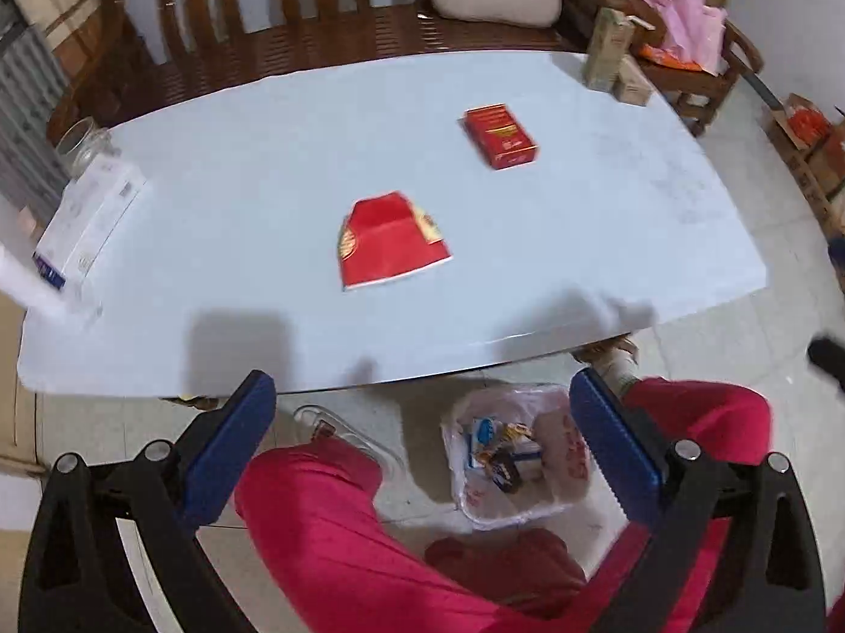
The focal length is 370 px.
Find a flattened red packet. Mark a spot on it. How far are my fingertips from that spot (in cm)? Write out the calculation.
Where the fingertips would meet: pixel (420, 364), depth ≈ 13.1 cm
Flattened red packet: pixel (392, 241), depth ≈ 34.5 cm
Forward = object depth − fingertip depth = 34.5 − 13.1 = 21.4 cm
Right of the fingertips ≈ -2.7 cm
Down from the fingertips ≈ -5.9 cm
Straight-line distance = √(forward² + right² + down²) = √(21.4² + (-2.7)² + (-5.9)²) = 22.4 cm
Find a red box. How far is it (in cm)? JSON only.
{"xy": [501, 136], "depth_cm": 40.9}
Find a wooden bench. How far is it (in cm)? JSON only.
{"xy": [334, 12], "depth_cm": 104.0}
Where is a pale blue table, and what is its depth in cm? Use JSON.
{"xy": [243, 164], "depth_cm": 42.6}
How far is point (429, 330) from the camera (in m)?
0.330
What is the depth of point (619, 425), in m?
0.075
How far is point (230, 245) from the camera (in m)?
0.370
